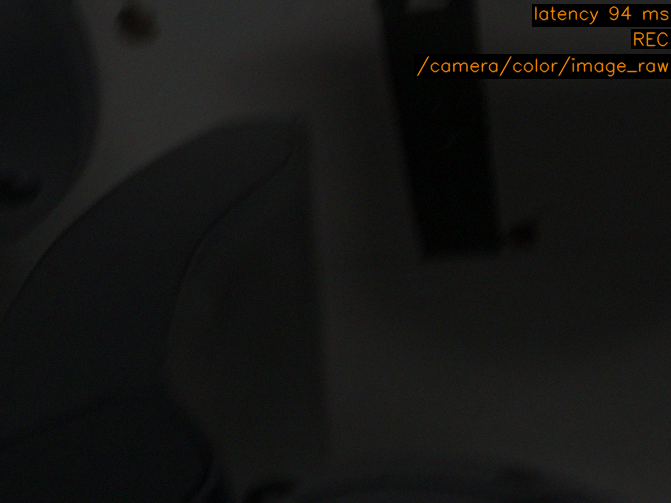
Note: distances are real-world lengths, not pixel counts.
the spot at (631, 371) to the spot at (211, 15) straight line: 14.8 centimetres.
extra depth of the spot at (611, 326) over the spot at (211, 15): 4.8 centimetres.
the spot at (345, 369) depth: 24.4 centimetres.
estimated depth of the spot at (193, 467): 6.9 centimetres.
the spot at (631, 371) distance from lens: 23.4 centimetres.
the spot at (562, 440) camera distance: 25.5 centimetres.
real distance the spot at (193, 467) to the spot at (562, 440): 20.6 centimetres.
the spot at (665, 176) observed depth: 19.1 centimetres.
